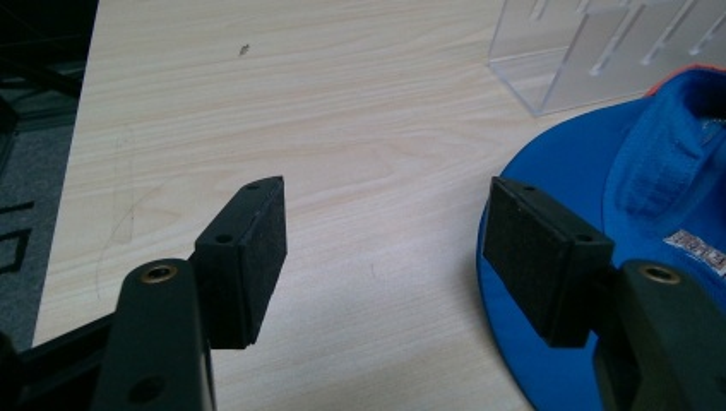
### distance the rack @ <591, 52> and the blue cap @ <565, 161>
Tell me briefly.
Just about 8.6 centimetres.

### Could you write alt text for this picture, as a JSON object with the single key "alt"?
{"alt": "Two black gripper jaws above a pale wood-grain table, with a blue cap on the right and a clear plastic stand behind it."}

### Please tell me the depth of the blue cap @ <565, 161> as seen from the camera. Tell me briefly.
Somewhere near 16.7 centimetres.

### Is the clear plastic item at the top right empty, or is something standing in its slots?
The part of it that's in view looks empty.

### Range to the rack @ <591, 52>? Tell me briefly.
20.7 centimetres or so.

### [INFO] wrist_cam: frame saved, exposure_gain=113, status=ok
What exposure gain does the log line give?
The log line gives an exposure gain of 113.

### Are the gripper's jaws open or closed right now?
Open, jaws apart

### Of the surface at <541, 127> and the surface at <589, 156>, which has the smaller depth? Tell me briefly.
Should be the surface at <589, 156>.

